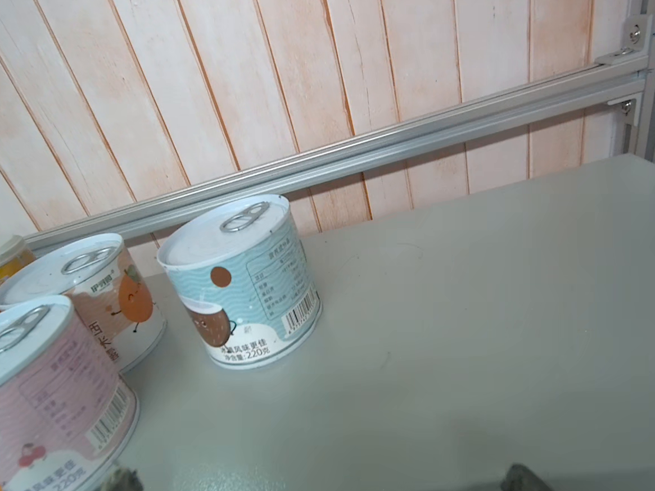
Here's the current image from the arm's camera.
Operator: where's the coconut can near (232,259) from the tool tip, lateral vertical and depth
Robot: Head 37 mm to the left, 14 mm up and 97 mm forward.
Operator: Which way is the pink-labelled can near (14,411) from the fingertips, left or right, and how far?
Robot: Probably 116 mm to the left.
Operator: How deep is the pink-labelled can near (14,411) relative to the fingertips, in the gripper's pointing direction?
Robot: Approx. 48 mm.
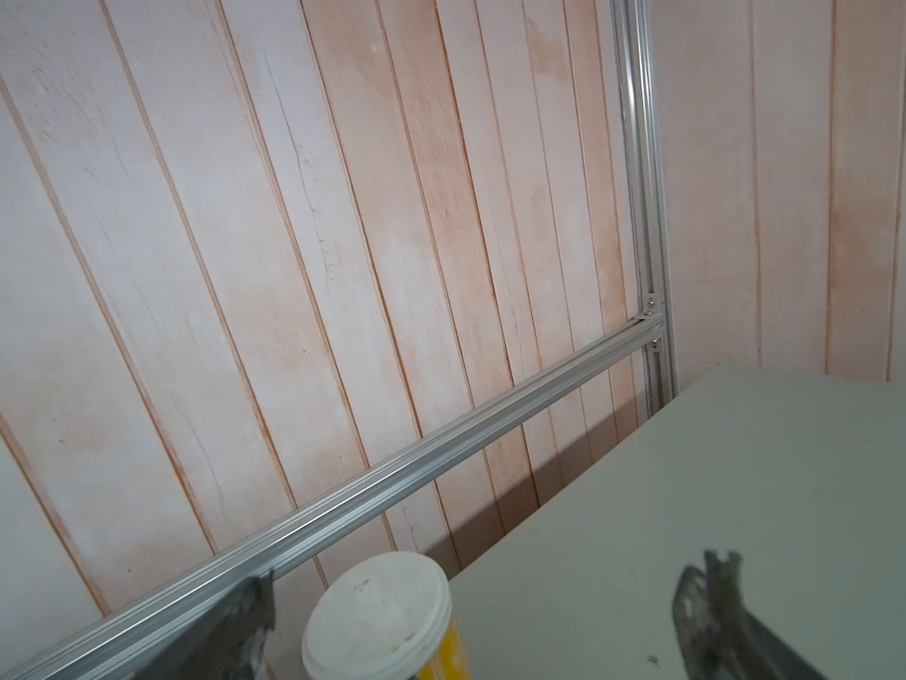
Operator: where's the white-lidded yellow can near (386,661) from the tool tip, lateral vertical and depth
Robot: Head 31 mm to the left, 80 mm down and 31 mm forward.
